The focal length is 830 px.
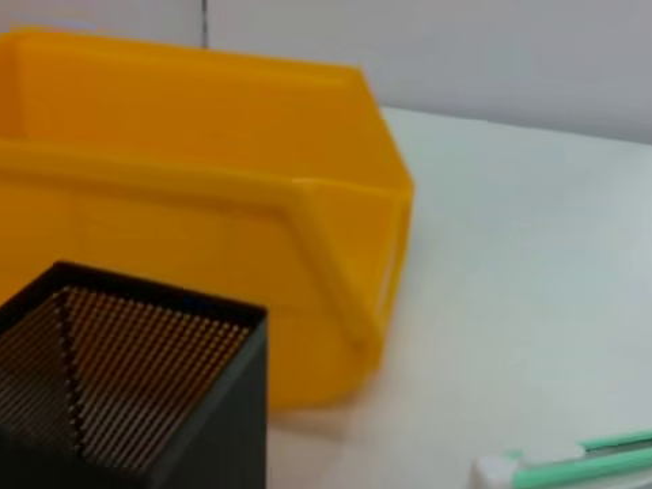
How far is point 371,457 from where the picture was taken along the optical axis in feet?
1.129

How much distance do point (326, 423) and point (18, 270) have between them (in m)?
0.143

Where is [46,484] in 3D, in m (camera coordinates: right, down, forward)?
(-0.064, 0.055, 0.192)

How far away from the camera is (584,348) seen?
0.419 metres

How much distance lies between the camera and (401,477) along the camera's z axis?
13.18 inches

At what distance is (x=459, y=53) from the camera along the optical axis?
2.285 ft

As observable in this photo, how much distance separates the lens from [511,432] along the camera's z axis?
36.1 cm

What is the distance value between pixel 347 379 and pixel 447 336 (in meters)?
0.097

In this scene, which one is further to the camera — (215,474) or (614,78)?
(614,78)

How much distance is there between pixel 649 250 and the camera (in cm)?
51.1

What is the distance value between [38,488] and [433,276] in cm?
31.1

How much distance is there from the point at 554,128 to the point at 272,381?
0.448 m

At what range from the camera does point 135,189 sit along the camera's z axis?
12.20 inches

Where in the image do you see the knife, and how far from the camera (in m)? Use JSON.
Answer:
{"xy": [609, 457], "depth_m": 0.341}

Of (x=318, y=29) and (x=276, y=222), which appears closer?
(x=276, y=222)

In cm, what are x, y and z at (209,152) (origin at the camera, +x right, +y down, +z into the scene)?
(-6.1, -4.8, 43.9)

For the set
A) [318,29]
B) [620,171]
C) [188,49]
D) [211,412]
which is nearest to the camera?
[211,412]

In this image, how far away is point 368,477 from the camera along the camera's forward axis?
1.096ft

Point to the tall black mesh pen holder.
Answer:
(99, 457)

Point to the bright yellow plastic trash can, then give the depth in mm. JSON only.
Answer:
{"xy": [179, 203], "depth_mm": 310}
